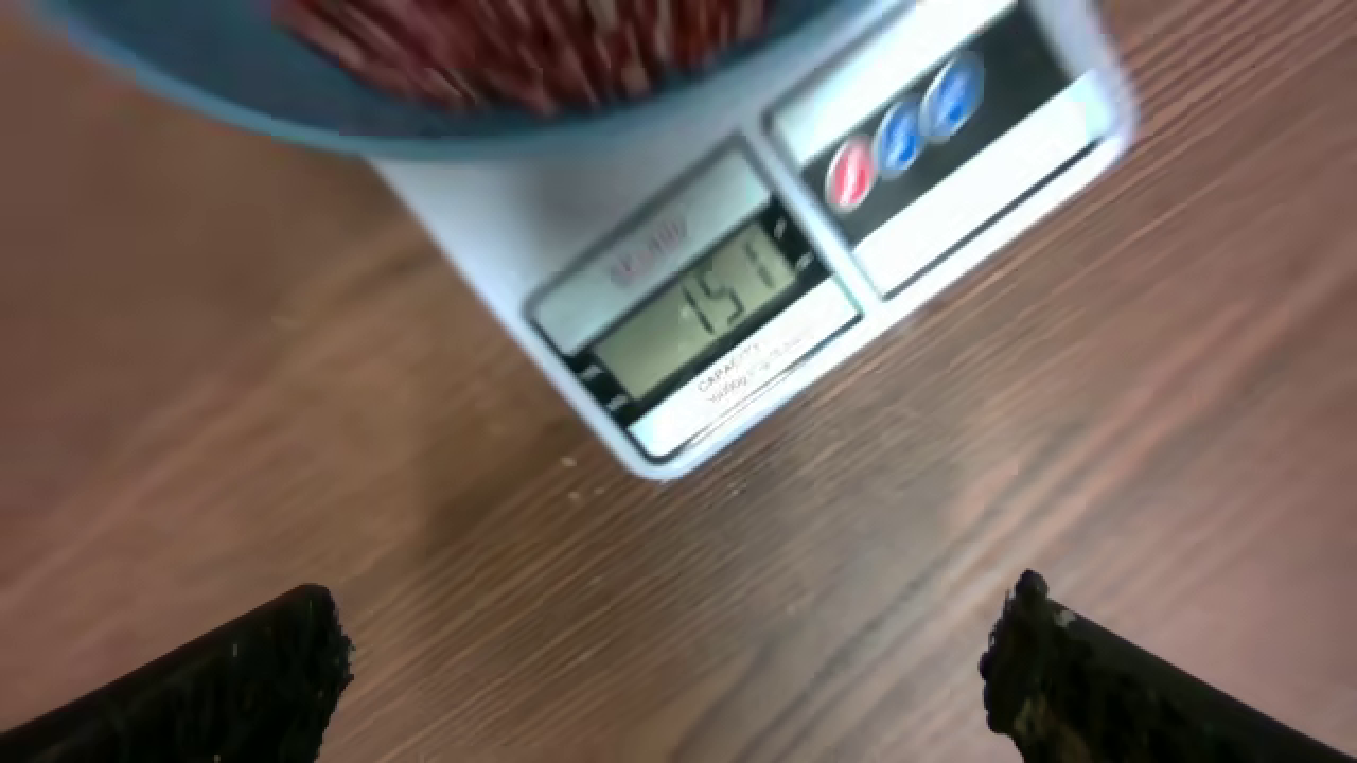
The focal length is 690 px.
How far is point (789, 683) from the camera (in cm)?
21.2
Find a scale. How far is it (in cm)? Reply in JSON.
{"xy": [690, 261], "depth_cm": 17.0}
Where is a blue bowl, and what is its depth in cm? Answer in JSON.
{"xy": [204, 49], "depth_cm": 9.9}
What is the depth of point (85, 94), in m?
0.184
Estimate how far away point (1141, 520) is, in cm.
19.9
